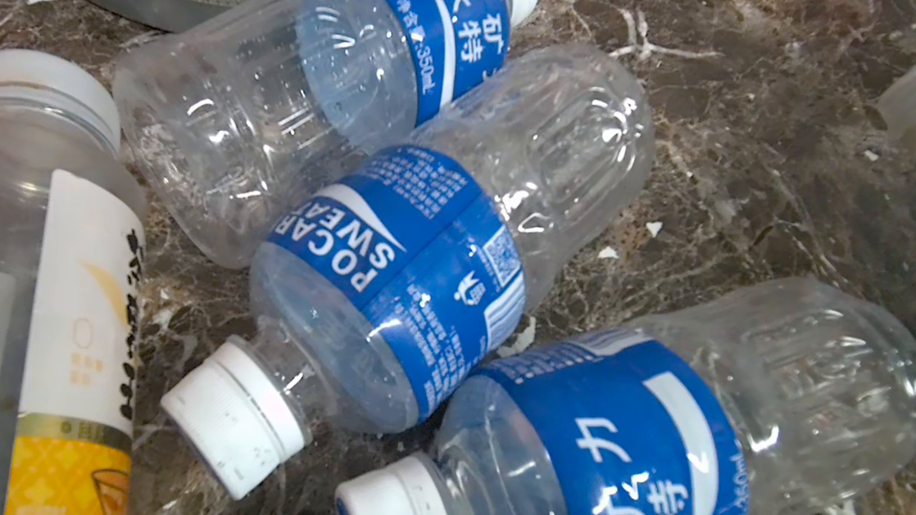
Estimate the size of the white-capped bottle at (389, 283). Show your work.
True size ≈ 15.6 cm
Edges: (209, 464), (612, 61)
Size in pixels = √((612 − 209)² + (464 − 61)²) = 570 px
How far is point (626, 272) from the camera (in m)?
0.22
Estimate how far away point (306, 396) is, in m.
0.13
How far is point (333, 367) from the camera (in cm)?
13.3
